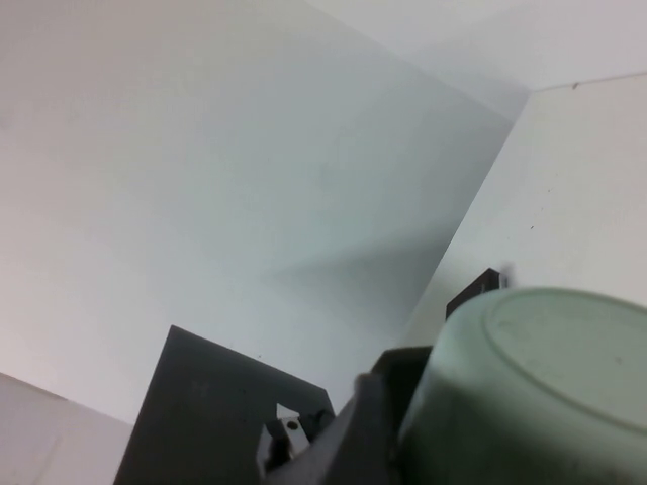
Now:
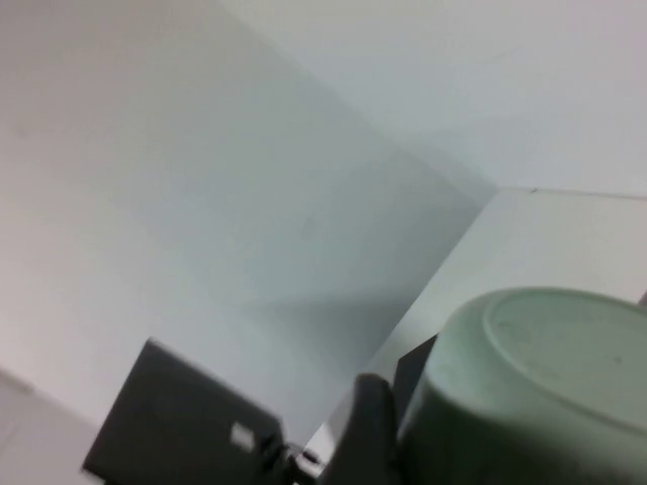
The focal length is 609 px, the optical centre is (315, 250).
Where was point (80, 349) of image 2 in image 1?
[100, 350]
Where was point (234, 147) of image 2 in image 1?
[223, 103]
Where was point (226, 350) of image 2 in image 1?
[255, 325]
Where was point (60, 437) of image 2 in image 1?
[103, 440]
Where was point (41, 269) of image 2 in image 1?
[42, 272]
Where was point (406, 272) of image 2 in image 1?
[435, 210]
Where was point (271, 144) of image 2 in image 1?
[264, 94]
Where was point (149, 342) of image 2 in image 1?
[172, 331]
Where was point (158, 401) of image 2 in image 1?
[189, 395]
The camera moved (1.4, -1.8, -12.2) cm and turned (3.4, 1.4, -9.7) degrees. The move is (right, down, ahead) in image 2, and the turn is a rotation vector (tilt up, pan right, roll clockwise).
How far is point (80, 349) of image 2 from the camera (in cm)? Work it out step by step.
Match in image 1: (100, 350)
Lens distortion: small
Corrected for the turn = (100, 350) rotated by (-3.4, -1.4, 9.7) degrees = (64, 349)
Parallax in x = 64 - 80 = -16 px
Pixels from centre = 64 - 315 = -251 px
Depth = (focal length * move right - pixels from centre * move ahead) / parallax = (609 * 1.4 - (-251) * (-12.2)) / (-16) = (852.6 - 3062.2) / (-16) = -2209.6 / (-16) = 138.1 cm
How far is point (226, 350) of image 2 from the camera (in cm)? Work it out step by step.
Match in image 1: (255, 325)
Lens distortion: small
Corrected for the turn = (255, 325) rotated by (-3.4, -1.4, 9.7) degrees = (224, 349)
Parallax in x = 224 - 226 = -2 px, too small to triangulate
Depth by eye ~ 140.5 cm
